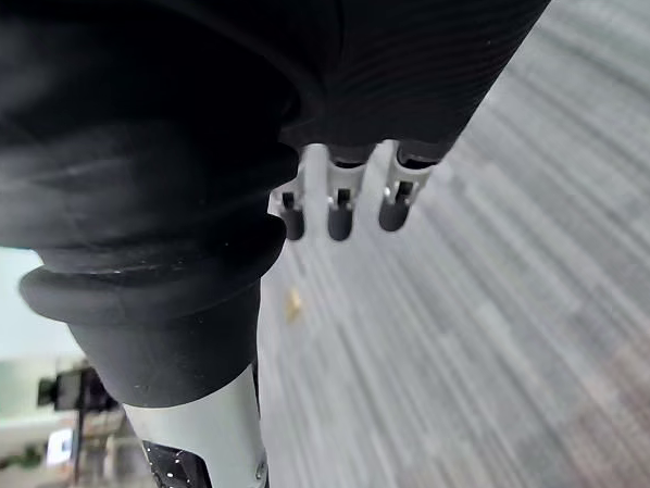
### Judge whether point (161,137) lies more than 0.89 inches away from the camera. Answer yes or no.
yes

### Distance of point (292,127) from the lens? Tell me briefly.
It's about 3.0 inches away.

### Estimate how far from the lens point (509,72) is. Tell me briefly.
Estimated at 25.7 inches.

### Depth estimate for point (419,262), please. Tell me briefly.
31.4 inches.

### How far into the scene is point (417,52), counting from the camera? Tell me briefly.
Somewhere near 2.0 inches.

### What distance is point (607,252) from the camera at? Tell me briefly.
It's about 19.4 inches away.

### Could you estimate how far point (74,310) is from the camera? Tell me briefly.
I'd estimate 1.8 inches.

